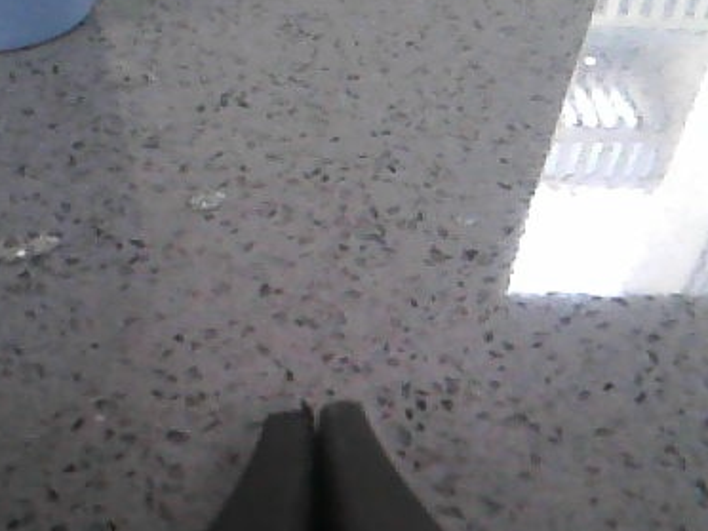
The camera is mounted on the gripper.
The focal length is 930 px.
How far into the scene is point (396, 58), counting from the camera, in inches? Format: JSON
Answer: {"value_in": 9.4}
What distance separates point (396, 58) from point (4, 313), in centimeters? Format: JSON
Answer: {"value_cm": 12.3}
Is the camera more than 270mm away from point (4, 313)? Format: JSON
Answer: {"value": false}
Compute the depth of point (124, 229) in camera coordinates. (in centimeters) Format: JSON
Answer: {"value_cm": 17.8}
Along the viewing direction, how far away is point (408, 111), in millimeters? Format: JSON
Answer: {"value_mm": 220}
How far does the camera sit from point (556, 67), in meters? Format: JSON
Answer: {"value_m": 0.243}
